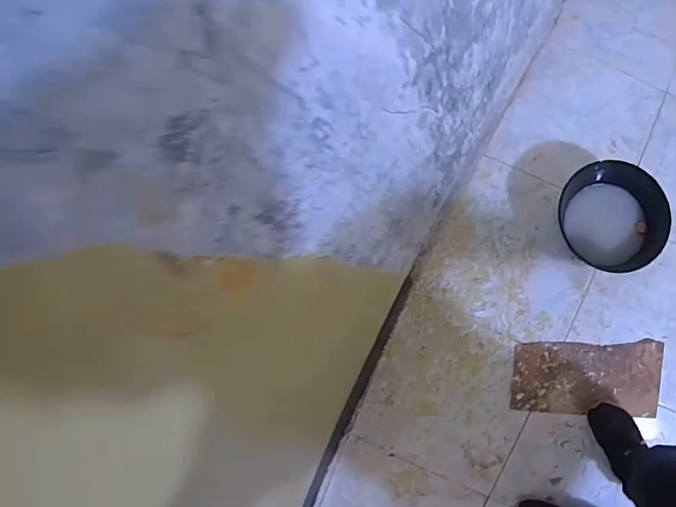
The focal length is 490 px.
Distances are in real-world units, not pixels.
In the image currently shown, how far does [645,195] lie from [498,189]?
1.204 ft

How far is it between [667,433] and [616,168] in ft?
2.164

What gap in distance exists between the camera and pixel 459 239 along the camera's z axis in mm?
1157

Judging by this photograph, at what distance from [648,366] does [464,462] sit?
510 millimetres

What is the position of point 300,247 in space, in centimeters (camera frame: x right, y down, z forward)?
(-4.3, -0.8, 54.9)

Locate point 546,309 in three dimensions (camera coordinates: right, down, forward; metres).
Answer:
(0.486, 0.130, 1.060)

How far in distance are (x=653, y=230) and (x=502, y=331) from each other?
429 millimetres

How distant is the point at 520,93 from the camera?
3.760 ft

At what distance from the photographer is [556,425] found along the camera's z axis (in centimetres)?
102.1

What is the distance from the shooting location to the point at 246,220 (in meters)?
0.433

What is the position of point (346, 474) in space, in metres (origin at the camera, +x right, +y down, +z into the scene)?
(-0.001, 0.561, 1.167)

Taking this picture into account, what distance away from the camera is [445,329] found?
113.9 cm

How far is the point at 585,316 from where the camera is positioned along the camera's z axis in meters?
1.037

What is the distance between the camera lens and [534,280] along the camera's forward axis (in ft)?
3.546

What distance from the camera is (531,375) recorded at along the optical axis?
3.456 ft

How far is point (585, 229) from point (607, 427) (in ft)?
1.569

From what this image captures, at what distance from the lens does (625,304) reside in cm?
100.5
